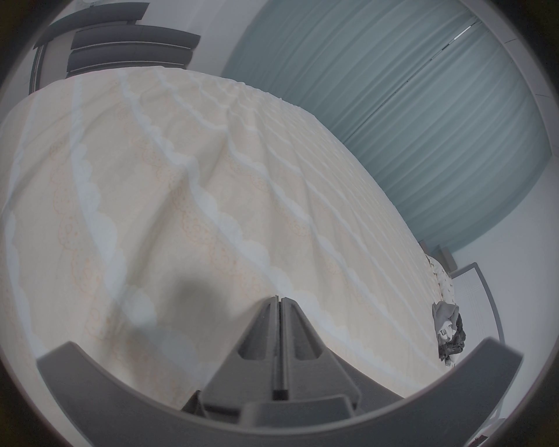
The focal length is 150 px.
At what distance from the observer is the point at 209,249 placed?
88 millimetres

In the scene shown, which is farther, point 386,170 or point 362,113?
point 386,170

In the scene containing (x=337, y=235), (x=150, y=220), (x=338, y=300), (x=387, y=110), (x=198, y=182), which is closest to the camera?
(x=150, y=220)

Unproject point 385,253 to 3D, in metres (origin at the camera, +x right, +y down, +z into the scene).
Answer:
(0.242, 0.067, 0.293)

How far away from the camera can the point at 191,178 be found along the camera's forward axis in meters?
0.10

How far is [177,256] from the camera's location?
0.07 m

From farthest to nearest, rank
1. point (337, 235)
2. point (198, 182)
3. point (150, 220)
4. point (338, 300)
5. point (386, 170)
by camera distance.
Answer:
point (386, 170)
point (337, 235)
point (338, 300)
point (198, 182)
point (150, 220)

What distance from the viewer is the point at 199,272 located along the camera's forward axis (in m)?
0.08

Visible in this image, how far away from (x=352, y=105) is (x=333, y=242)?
1.43m

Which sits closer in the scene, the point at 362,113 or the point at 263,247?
the point at 263,247

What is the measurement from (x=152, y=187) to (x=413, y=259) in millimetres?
835

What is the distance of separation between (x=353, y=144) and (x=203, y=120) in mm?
1389

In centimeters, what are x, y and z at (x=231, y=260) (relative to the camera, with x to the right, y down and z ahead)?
(-3.0, 2.4, 9.4)

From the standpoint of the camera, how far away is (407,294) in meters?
0.27

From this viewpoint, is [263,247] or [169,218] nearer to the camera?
[169,218]

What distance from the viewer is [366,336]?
13.1 cm

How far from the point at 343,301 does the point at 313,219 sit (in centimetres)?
9.9

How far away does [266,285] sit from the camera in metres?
0.10

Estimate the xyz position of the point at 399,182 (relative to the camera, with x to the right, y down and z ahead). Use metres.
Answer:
(1.096, -0.374, 1.116)

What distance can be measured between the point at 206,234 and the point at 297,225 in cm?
9.2

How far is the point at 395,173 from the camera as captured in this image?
1097 millimetres

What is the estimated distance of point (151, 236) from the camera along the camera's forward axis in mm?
70

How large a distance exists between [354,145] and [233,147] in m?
1.38
